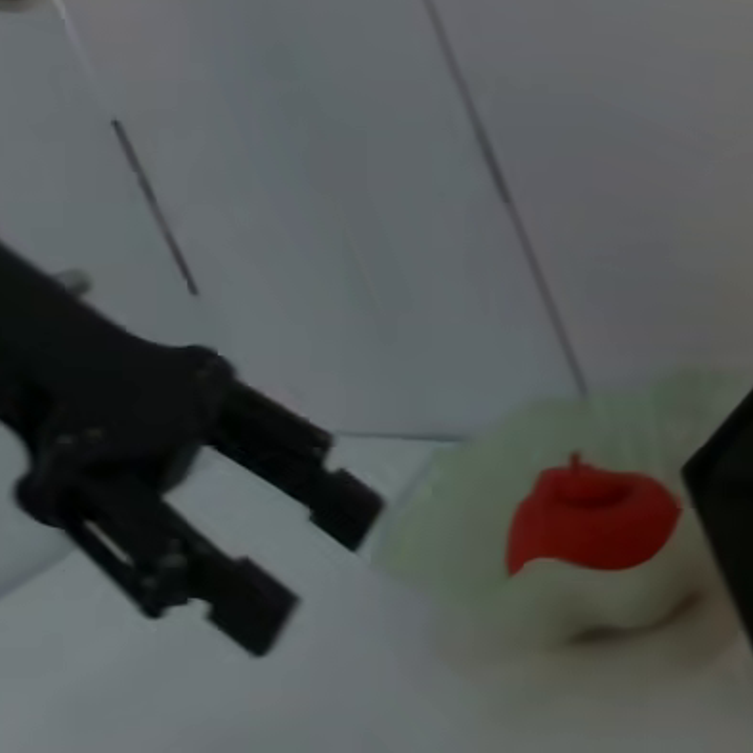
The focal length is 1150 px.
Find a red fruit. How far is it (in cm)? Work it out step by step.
Location: (587, 515)
Edge pixels: (513, 515), (681, 509)
Size in the image = √((681 − 513)² + (515 − 509)²) = 168 px
Real size ≈ 7.4 cm
Depth = focal length × real size ÷ size in the image = 1150 × 7.4 ÷ 168 = 50.7 cm
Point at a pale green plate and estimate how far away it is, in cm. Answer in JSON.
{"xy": [463, 524], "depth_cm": 59.2}
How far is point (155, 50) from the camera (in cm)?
86.6
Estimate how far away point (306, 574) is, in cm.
70.5
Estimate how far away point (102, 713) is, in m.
0.642
